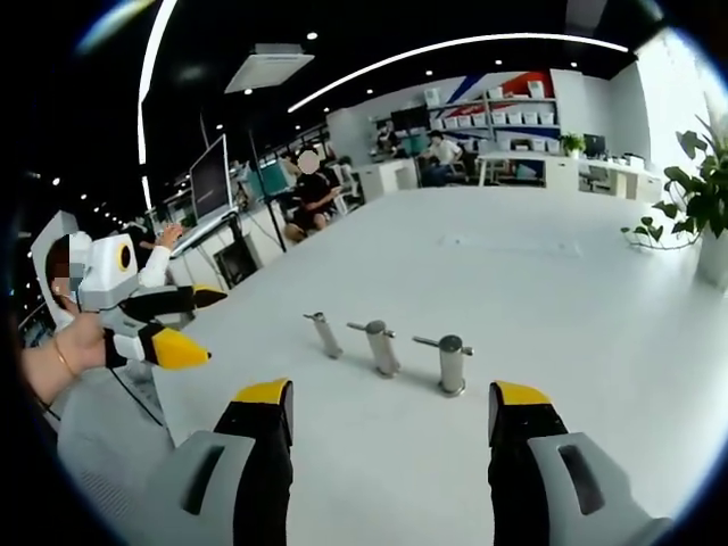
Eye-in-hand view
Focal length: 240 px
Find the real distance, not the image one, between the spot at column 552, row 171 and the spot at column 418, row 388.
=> 9.6ft
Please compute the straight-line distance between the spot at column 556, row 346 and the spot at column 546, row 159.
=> 9.2ft
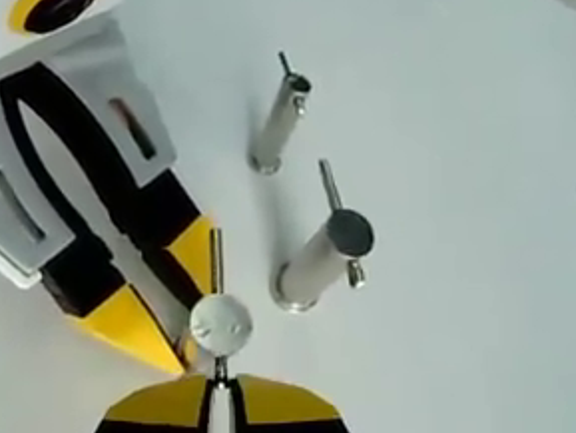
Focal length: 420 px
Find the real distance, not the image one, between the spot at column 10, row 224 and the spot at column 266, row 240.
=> 0.4ft
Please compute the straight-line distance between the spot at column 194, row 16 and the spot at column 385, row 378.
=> 0.9ft
